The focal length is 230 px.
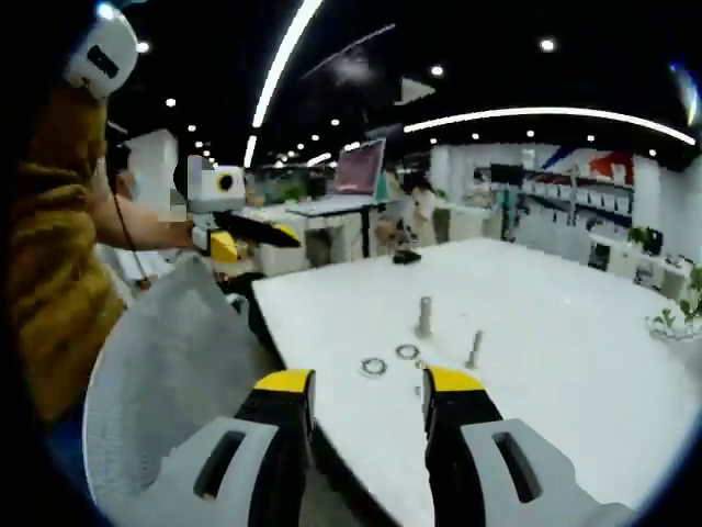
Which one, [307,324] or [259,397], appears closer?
[259,397]

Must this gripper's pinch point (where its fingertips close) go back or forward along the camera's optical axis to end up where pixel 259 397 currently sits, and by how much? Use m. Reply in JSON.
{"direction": "back", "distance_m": 0.048}

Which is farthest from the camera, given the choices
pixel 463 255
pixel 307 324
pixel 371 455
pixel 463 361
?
pixel 463 255

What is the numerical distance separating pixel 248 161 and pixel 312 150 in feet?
5.166

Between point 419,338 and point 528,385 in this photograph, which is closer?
point 528,385

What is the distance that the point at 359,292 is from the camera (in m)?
0.645

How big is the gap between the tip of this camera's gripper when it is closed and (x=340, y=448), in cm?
12.2

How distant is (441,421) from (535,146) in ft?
16.282

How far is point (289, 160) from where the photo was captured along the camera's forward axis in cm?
482.6

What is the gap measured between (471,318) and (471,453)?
385 millimetres

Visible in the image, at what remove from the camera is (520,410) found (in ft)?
0.530

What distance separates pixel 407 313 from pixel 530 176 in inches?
171.34

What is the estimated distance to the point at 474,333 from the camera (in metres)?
0.333

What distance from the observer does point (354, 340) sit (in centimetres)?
38.6

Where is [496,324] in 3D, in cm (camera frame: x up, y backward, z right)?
(-9.6, -34.0, 23.4)

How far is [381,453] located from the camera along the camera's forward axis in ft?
0.527

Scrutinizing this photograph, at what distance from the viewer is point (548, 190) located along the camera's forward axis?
287.7 cm

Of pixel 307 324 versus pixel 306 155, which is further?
pixel 306 155

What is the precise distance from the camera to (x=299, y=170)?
4.752 meters

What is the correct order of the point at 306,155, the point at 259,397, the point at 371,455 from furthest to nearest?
the point at 306,155 > the point at 371,455 > the point at 259,397

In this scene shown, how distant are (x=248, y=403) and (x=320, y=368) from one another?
0.262 meters

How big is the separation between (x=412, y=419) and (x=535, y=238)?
405.9cm

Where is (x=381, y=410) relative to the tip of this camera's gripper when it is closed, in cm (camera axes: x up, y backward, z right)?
(-9.3, -9.5, 2.0)

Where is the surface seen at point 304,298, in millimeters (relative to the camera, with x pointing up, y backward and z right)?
(-88, -669, -162)

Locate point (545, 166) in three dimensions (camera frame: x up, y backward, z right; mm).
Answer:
(1844, -2896, 3375)

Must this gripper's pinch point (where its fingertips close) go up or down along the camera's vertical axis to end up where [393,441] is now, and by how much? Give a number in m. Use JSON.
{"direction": "down", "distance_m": 0.102}

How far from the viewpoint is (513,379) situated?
20.9 cm
